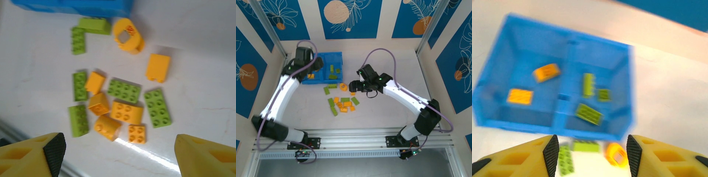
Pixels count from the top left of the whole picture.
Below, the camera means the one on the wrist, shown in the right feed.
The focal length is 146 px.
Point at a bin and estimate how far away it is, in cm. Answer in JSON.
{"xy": [524, 125], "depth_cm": 29.6}
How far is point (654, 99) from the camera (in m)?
0.481
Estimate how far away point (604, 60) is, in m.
0.430
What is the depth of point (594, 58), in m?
0.424
